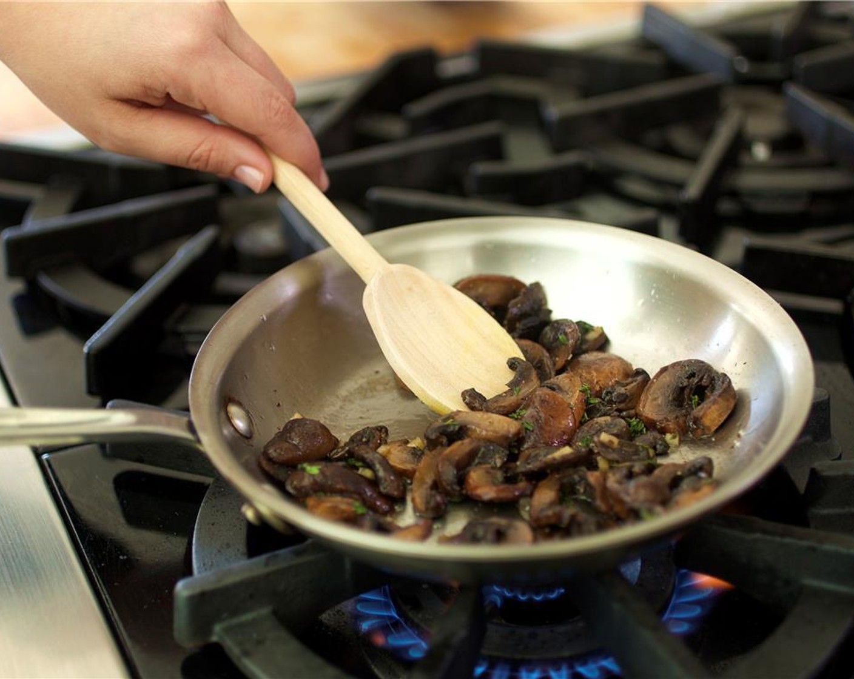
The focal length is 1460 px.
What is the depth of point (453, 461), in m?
0.570
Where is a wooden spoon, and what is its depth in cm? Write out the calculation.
Pixel: (412, 311)
Opposite edges: (271, 154), (491, 395)
Size in pixels = √((491 − 271)² + (395 − 154)²) = 326 px
Actual size ≈ 14.3 cm
Distance from the camera = focal length × actual size / size in pixels = 1460 × 14.3 / 326 = 64.0 cm
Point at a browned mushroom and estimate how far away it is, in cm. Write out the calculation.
Pixel: (336, 484)
Opposite edges: (290, 473), (393, 504)
Size in pixels = √((393 − 290)² + (504 − 473)²) = 108 px
Actual size ≈ 4.1 cm
Distance from the camera = focal length × actual size / size in pixels = 1460 × 4.1 / 108 = 55.4 cm
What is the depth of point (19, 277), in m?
0.736
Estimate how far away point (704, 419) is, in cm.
58.7
